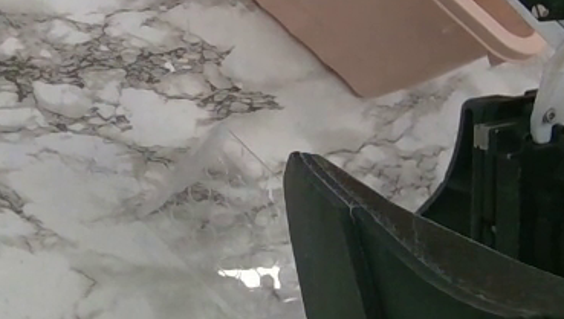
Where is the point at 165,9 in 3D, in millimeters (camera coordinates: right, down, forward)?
(-85, -109, 472)

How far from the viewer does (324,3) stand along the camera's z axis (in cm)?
47.7

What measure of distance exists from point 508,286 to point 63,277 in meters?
0.339

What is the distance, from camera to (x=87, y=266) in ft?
1.279

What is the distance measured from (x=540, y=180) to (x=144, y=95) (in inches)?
10.17

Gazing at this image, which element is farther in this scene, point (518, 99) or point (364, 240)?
point (518, 99)

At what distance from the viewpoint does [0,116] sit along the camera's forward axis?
15.15 inches

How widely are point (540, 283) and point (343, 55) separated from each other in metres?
0.436

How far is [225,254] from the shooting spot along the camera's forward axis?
0.441 m

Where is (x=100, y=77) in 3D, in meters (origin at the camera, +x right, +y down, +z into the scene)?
(-0.122, -0.055, 0.429)

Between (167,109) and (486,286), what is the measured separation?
384mm

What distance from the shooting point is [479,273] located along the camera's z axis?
89 mm

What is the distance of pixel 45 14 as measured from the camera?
0.420m

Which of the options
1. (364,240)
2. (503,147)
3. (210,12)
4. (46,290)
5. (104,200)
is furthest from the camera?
(210,12)

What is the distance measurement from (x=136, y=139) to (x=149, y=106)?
27 mm

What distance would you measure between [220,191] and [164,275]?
71mm

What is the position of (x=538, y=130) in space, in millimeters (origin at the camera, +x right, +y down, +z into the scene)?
(95, -12, 275)

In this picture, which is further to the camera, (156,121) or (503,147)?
(156,121)

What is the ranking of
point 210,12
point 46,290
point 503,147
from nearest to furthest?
point 503,147 < point 46,290 < point 210,12

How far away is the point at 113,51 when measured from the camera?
44.0cm

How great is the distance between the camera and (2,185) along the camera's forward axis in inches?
14.75

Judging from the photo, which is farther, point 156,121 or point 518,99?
point 156,121

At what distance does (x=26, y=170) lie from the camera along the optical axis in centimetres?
38.5
